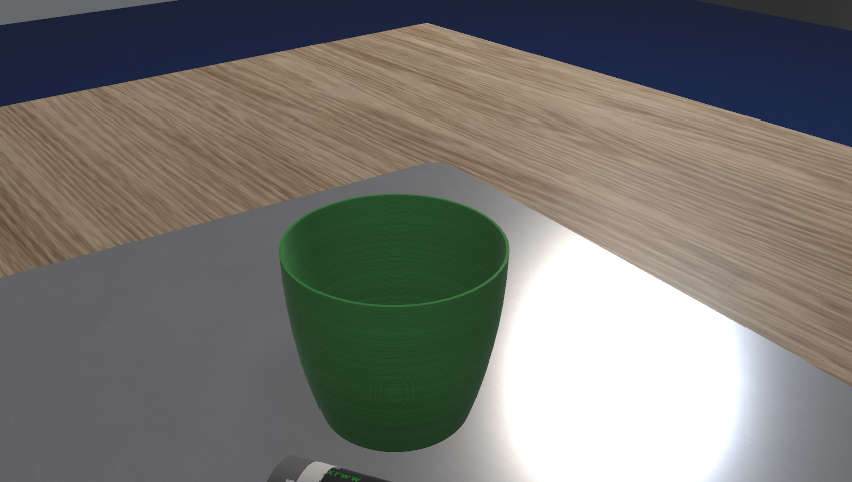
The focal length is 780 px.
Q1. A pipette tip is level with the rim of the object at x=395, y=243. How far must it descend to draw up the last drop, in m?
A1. 0.067 m

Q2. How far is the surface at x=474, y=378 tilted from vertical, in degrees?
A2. 11°

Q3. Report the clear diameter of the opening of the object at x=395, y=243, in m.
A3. 0.084 m

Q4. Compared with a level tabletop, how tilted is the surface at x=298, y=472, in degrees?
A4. 5°

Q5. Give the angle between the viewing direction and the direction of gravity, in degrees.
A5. 61°

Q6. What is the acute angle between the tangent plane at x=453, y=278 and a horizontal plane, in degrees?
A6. 82°

